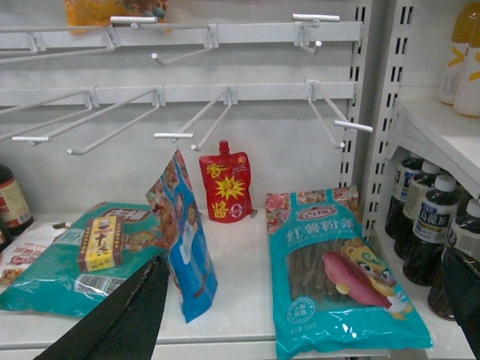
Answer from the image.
Operator: The noodle packet @ (x=338, y=298) sideways from the fingers: how far (mm)? Just the number. Use signs: + is right.
Robot: 86
Operator: how far till the fingertips are even with the noodle packet @ (x=338, y=298)
[mm] Just the number.
Robot: 253
